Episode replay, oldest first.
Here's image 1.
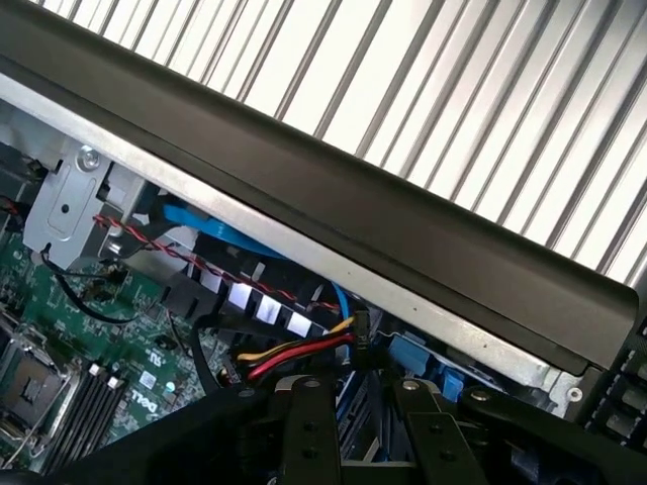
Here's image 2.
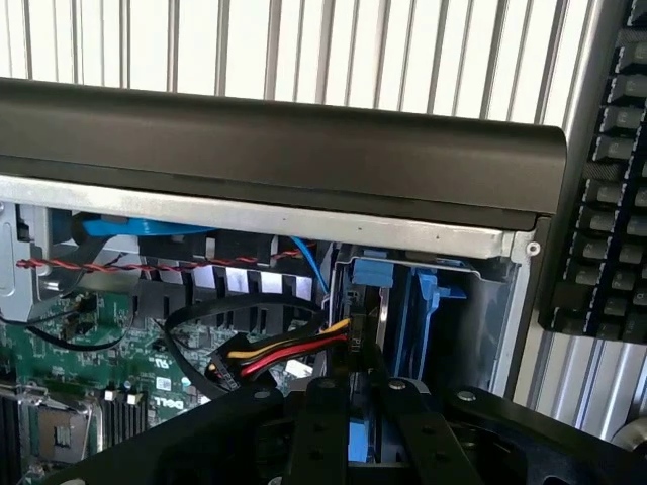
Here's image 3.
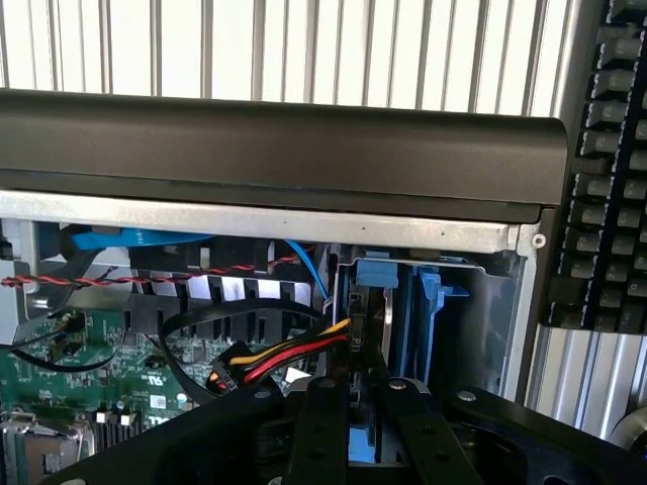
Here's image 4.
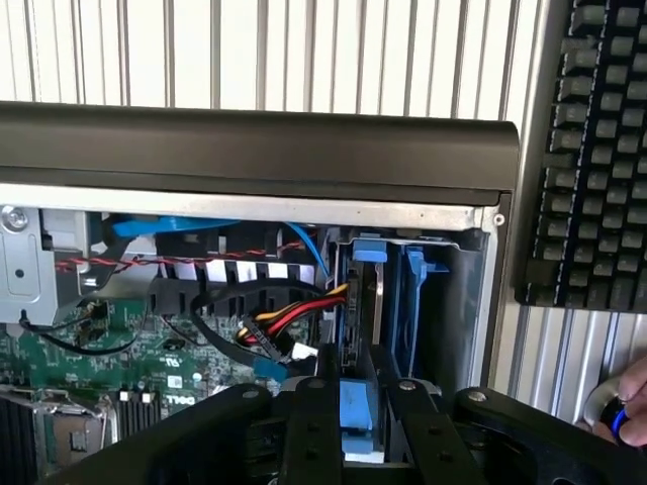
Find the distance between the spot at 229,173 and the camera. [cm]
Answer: 17.6 centimeters.
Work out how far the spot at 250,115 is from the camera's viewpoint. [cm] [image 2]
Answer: 14.4 centimeters.
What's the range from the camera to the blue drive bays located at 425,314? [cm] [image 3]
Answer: 19.0 centimeters.
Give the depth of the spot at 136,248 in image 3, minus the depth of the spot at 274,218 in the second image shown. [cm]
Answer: 7.4 centimeters.
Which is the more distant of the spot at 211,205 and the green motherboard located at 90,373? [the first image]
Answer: The green motherboard located at 90,373.
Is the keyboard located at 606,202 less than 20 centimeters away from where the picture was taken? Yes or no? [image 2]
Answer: No.
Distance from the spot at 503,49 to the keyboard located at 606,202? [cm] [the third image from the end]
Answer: 13.2 centimeters.
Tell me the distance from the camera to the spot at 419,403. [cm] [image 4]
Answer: 9.9 centimeters.
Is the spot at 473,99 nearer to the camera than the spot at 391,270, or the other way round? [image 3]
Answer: The spot at 391,270.
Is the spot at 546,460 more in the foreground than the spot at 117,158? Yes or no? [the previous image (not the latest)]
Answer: Yes.
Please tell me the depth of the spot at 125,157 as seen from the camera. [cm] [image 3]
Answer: 14.3 centimeters.
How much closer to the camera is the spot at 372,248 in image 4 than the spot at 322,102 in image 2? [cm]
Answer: 12.3 centimeters.
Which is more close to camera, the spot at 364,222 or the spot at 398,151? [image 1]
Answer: The spot at 364,222.
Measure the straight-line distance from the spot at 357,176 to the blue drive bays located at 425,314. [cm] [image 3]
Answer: 8.6 centimeters.
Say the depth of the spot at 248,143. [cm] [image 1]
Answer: 16.4 centimeters.
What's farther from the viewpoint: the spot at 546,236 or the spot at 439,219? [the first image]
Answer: The spot at 546,236.
